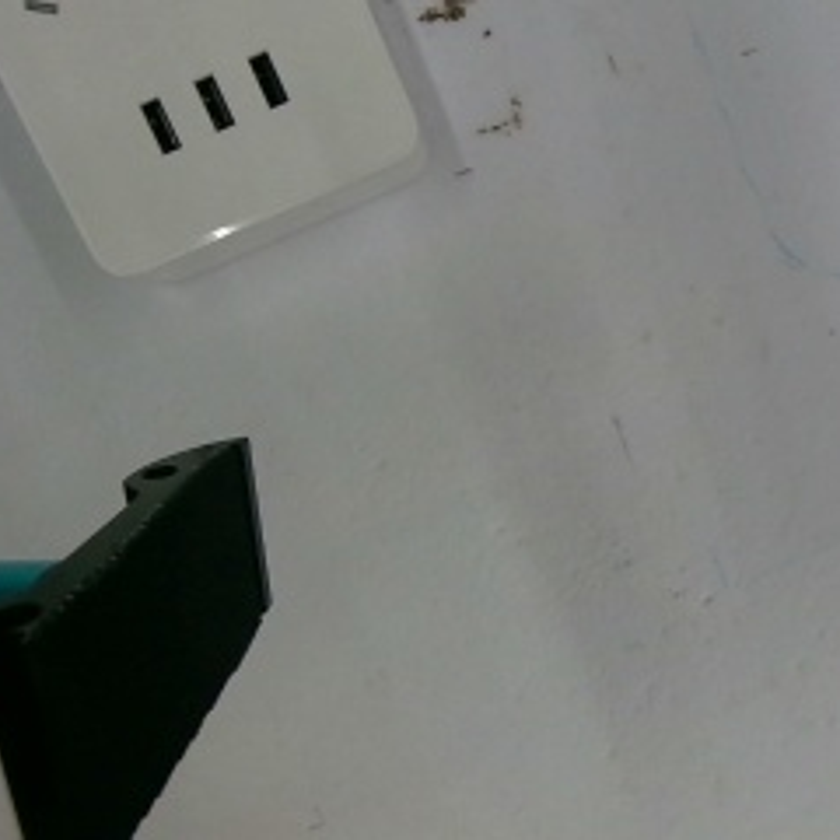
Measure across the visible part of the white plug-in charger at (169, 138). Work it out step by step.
Actual size ≈ 9.0 cm
Edges: (33, 138), (418, 138)
Size in the image = 418 - 33 = 385 px
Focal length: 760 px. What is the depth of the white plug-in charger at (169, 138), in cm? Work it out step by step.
Distance from the camera = focal length · actual size / size in the image = 760 · 9.0 / 385 = 17.8 cm
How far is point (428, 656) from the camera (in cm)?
23.4
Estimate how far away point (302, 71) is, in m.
0.180
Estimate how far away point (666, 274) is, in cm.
22.2
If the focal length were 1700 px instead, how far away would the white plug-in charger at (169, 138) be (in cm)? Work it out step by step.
Distance from the camera = focal length · actual size / size in the image = 1700 · 9.0 / 385 = 39.7 cm
